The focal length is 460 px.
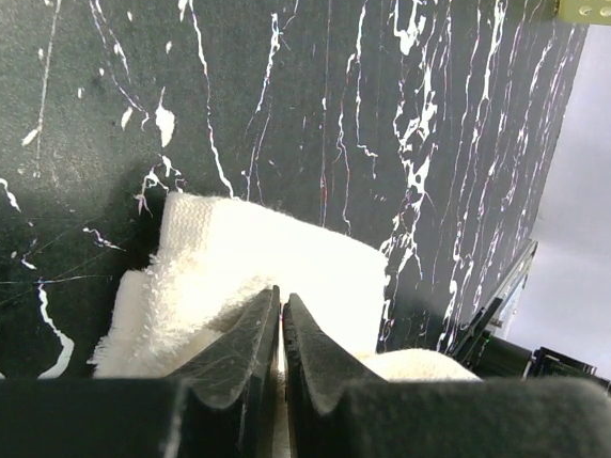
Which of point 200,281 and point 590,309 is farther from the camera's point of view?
point 590,309

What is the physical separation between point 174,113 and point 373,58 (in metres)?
0.099

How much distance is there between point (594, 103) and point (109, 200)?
0.726m

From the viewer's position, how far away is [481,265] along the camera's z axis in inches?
18.87

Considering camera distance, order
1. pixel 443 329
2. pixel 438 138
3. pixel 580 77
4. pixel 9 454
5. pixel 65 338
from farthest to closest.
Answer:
1. pixel 580 77
2. pixel 443 329
3. pixel 438 138
4. pixel 65 338
5. pixel 9 454

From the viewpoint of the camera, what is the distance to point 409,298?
313mm

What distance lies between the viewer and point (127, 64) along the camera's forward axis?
99 mm

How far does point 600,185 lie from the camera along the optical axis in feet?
2.249

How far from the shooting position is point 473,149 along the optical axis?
33.6cm

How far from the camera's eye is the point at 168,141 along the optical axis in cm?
11.3

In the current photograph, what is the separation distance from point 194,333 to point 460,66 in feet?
0.719

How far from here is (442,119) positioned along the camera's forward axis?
26.6 cm

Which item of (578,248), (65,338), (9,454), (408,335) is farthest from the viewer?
(578,248)

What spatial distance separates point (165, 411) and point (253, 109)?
0.361ft

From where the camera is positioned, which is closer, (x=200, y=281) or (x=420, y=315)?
(x=200, y=281)

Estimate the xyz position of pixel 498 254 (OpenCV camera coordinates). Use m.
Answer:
(0.226, 0.031, 0.551)

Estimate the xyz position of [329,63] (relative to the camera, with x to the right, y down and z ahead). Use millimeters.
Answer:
(8, -57, 160)

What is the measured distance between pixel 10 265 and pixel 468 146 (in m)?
0.294

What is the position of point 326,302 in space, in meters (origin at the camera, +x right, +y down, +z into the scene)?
(0.008, 0.030, 0.189)

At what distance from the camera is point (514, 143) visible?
0.443 meters

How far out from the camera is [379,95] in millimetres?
197
